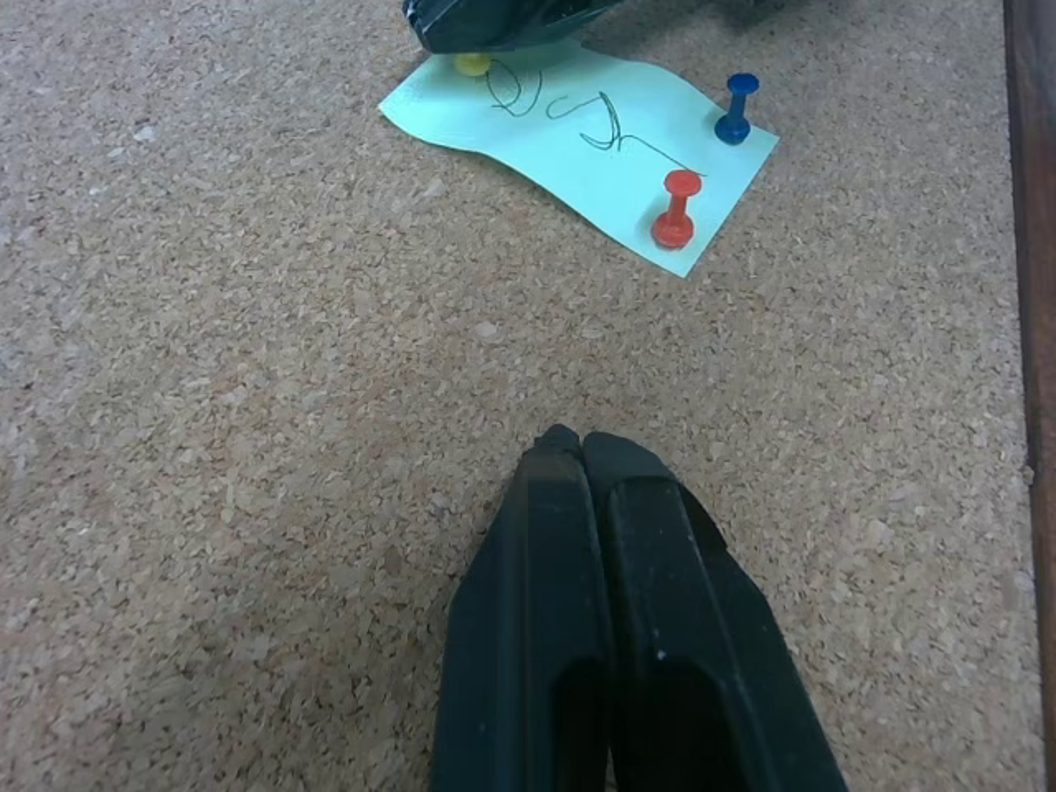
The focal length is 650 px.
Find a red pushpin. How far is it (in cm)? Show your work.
Position in the image: (675, 208)
Endpoints: (668, 248), (684, 169)
Span in pixels = √((684 − 668)² + (248 − 169)²) = 81 px
True span ≈ 1.5 cm
Distance from the camera = focal length × true span / span in pixels = 650 × 1.5 / 81 = 12.0 cm
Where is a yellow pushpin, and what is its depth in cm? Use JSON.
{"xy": [474, 63], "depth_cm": 14.8}
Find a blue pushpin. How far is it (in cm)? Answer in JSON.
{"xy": [738, 103], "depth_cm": 13.9}
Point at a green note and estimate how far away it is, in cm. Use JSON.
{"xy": [581, 136], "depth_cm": 14.3}
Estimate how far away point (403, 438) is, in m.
0.106
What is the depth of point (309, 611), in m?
0.092
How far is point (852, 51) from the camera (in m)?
0.165
